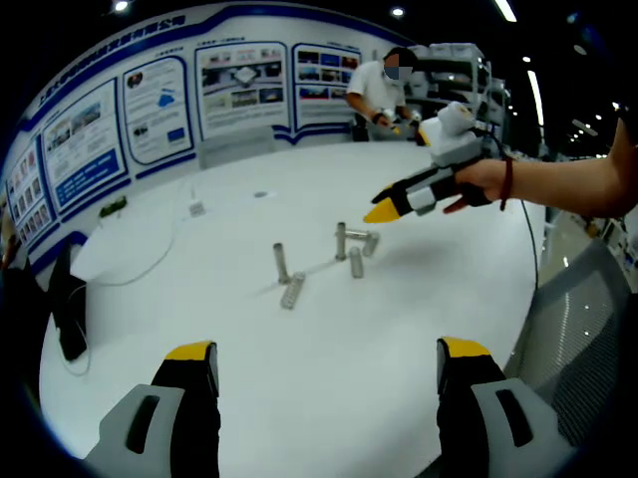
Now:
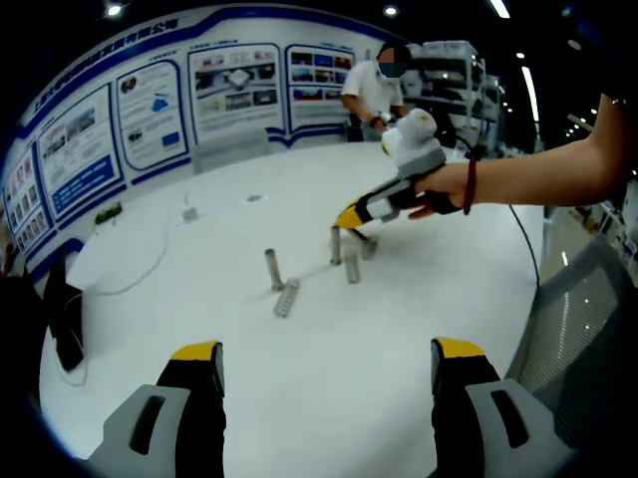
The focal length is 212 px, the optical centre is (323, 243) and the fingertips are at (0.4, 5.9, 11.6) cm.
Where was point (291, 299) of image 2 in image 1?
[296, 292]
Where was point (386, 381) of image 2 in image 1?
[389, 377]
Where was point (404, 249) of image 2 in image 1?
[409, 247]
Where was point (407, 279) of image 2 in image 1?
[410, 276]
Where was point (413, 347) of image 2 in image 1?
[415, 343]
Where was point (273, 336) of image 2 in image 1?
[277, 328]
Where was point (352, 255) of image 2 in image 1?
[356, 251]
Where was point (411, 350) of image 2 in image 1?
[413, 346]
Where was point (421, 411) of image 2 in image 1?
[423, 409]
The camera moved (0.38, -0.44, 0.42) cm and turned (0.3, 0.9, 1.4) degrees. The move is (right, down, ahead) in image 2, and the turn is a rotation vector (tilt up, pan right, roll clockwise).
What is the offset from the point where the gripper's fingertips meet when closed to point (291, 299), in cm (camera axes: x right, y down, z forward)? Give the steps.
Match in image 1: (296, 292)
Lens distortion: small
Without the rotation = (296, 292) rotated by (-0.3, -0.9, -1.4) degrees = (294, 294)
Shift in y = 294 - 299 = -5 px, too small to triangulate
Depth: about 24.7 cm
Right of the camera: about -3.8 cm
Down from the camera: about 6.7 cm
Offset = (right, down, depth) - fingertips = (-3.8, 6.7, 24.7) - (0.4, 5.9, 11.6) = (-4.2, 0.8, 13.1) cm
Would the fingertips close on that exact spot? no
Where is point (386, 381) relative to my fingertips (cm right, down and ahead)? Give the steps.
Match in image 1: (389, 377)
Lens distortion: too large to triangulate
Depth: about 15.8 cm
Right of the camera: about 5.8 cm
Down from the camera: about 12.7 cm
Offset = (right, down, depth) - fingertips = (5.8, 12.7, 15.8) - (0.4, 5.9, 11.6) = (5.4, 6.8, 4.2) cm
Would the fingertips close on that exact spot? no
